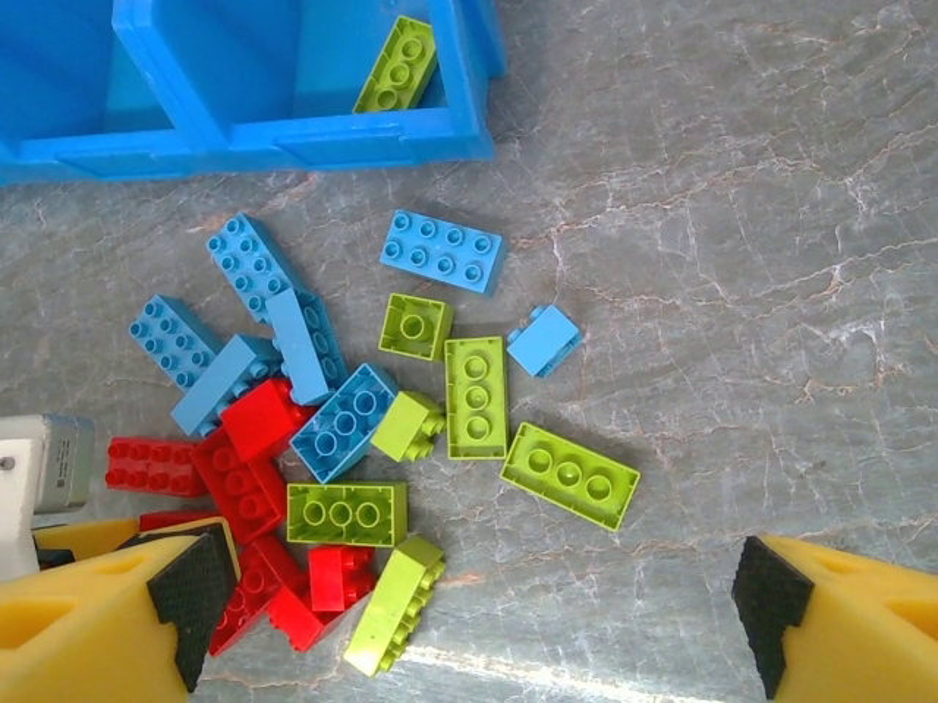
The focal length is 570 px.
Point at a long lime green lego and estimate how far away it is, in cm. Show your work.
Position in the image: (415, 567)
Opposite edges: (372, 595), (418, 618)
Size in pixels = √((418 - 372)² + (618 - 595)²) = 51 px
Actual size ≈ 2.6 cm
Depth = focal length × actual size / size in pixels = 570 × 2.6 / 51 = 29.1 cm
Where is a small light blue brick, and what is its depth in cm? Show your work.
Position in the image: (437, 249)
Opposite edges: (387, 234), (501, 267)
Size in pixels = √((501 - 387)² + (267 - 234)²) = 119 px
Actual size ≈ 6.7 cm
Depth = focal length × actual size / size in pixels = 570 × 6.7 / 119 = 32.1 cm
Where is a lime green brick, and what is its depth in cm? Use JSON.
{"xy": [405, 65], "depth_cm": 32.7}
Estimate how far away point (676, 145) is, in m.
0.301
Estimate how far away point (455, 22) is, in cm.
23.4
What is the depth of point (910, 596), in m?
0.070
